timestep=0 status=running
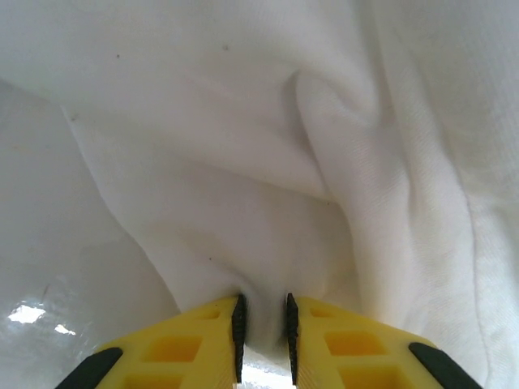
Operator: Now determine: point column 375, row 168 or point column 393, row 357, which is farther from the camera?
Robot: Point column 375, row 168.
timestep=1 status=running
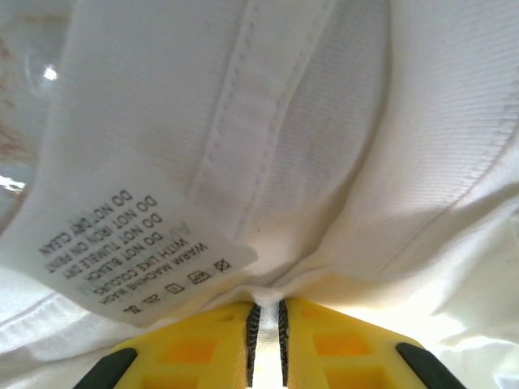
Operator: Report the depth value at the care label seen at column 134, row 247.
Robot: About 6.9 centimetres.
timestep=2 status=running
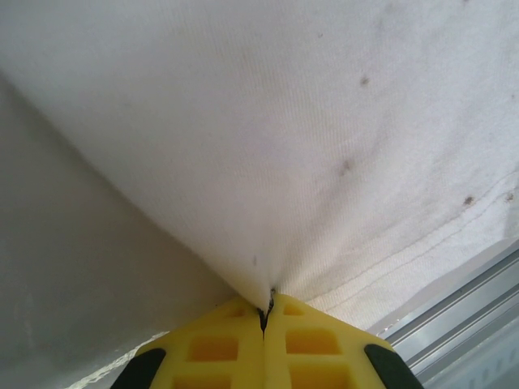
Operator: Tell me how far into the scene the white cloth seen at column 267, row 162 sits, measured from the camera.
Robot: About 8.8 centimetres.
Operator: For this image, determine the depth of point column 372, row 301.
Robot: About 12.0 centimetres.
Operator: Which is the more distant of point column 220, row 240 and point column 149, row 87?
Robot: Point column 220, row 240.
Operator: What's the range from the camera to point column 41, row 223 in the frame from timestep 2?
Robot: About 6.3 centimetres.
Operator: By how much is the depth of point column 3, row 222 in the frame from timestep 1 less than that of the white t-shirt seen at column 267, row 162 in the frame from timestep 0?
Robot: 2.5 centimetres.
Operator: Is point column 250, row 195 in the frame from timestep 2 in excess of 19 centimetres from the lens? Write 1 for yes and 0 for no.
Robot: 0
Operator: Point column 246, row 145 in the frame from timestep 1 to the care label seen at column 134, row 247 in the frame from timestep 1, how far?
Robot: About 3.3 centimetres.
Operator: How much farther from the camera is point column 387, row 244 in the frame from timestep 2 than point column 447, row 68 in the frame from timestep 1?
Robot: 5.6 centimetres.
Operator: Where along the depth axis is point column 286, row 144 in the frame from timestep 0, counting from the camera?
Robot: About 8.7 centimetres.
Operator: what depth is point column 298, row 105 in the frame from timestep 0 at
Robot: About 8.5 centimetres.
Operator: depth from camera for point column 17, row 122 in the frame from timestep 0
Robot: About 7.7 centimetres.
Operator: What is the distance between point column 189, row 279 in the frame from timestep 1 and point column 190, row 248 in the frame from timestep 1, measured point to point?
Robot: About 1.0 centimetres.
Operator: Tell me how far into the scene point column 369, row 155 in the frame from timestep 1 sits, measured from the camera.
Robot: About 7.2 centimetres.
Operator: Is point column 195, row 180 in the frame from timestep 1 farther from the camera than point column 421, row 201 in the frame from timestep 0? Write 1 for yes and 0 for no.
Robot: 0
